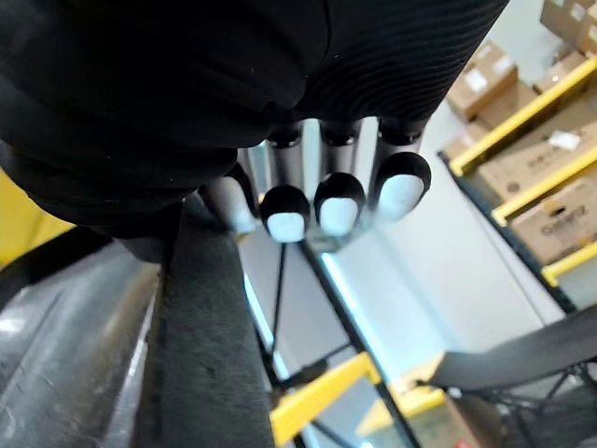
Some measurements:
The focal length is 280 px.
Is the spot at pixel (x=137, y=209) less than 17 cm from the camera? -> yes
Under 6 cm from the camera, the spot at pixel (x=384, y=80)? -> no
Could you estimate how far the spot at pixel (x=423, y=190) is from the camera, in centimeters? -> 12.4
Tell me the distance from the viewpoint to the spot at pixel (x=159, y=167). Use centimeters. -> 6.7
